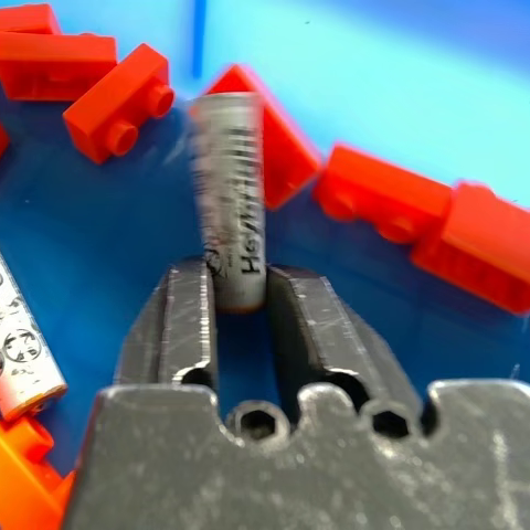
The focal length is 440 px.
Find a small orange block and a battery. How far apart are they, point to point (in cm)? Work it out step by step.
Small orange block: pixel (104, 120), depth ≈ 11.0 cm
Battery: pixel (13, 356), depth ≈ 9.1 cm
Offset in the image plane ≈ 5.7 cm
Depth offset = 11.0 - 9.1 = 1.9 cm
Total distance = sqrt(offset in the image plane^2 + depth offset^2) = sqrt(5.7^2 + 1.9^2) = 6.0 cm
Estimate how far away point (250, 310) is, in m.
0.099
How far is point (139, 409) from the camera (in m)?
0.055
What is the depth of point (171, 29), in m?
0.129
